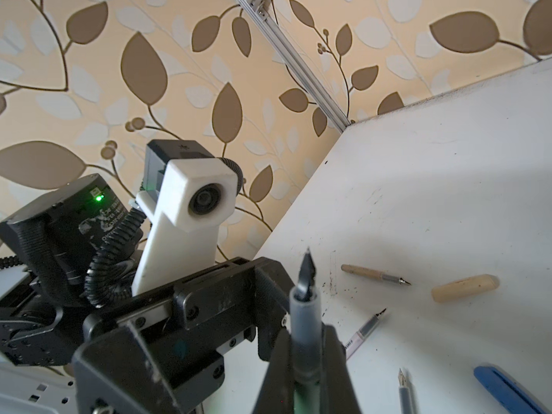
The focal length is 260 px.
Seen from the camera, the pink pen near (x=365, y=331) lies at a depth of 12 inches.
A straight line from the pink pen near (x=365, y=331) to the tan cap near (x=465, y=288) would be 5 inches long.
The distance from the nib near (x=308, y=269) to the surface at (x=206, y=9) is 32 inches.
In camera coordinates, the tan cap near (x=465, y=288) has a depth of 10 inches.
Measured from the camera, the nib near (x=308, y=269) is 3 inches away.
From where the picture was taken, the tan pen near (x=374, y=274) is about 14 inches away.
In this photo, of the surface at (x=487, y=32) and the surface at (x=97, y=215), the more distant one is the surface at (x=487, y=32).
